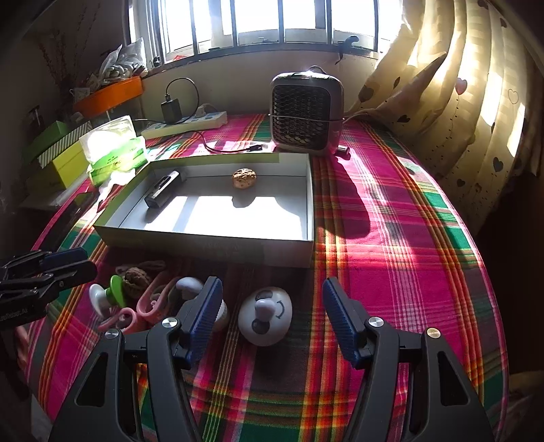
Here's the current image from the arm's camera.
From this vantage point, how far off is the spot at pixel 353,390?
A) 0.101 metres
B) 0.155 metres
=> A
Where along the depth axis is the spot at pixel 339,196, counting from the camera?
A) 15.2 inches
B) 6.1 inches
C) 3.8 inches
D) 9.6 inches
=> D
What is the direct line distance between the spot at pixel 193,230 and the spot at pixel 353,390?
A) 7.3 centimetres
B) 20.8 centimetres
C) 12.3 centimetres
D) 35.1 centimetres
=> B
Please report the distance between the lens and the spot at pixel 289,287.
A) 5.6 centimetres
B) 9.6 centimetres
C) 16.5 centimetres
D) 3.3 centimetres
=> C
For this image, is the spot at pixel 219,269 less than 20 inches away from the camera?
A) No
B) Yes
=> B
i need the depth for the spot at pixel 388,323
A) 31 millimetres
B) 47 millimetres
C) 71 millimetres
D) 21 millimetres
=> C
